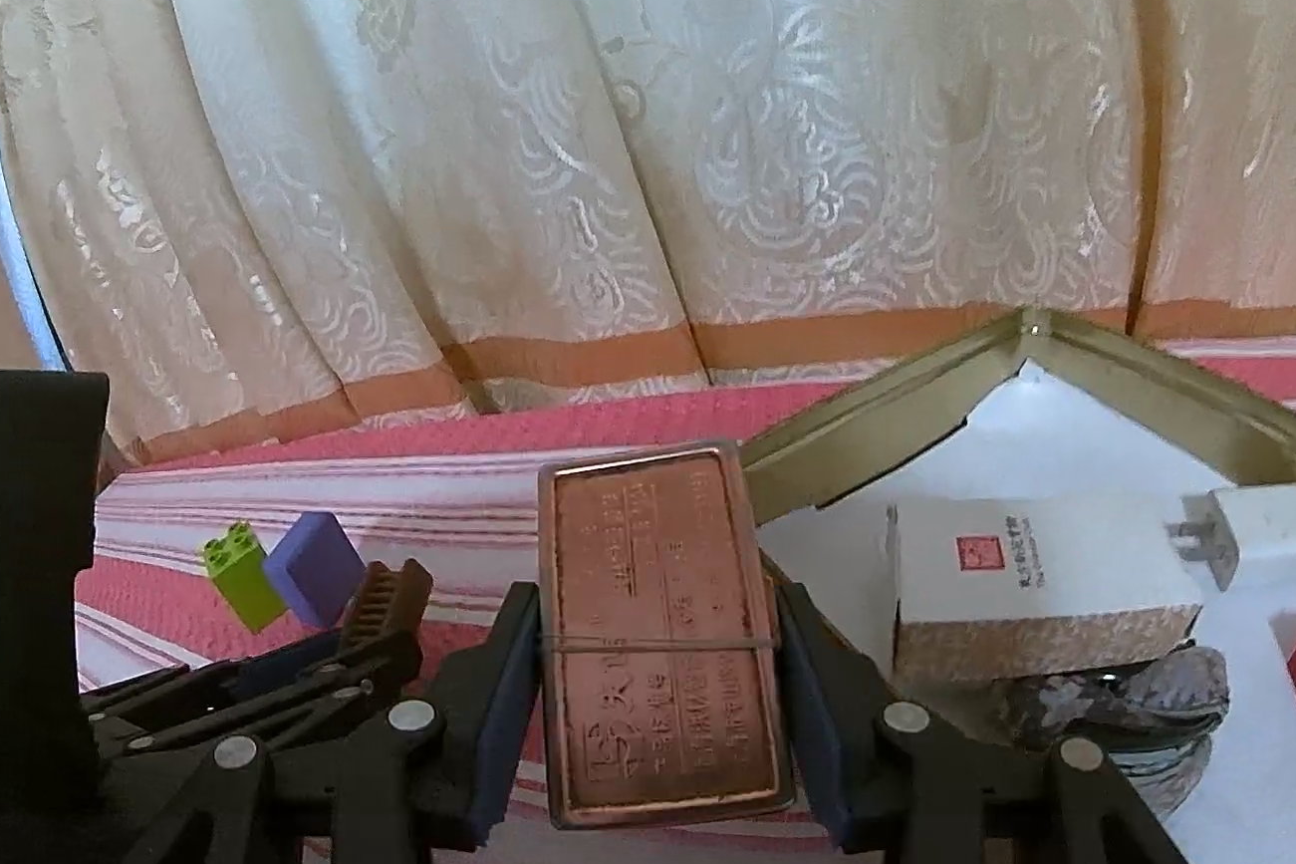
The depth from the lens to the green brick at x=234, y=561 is 9 in.
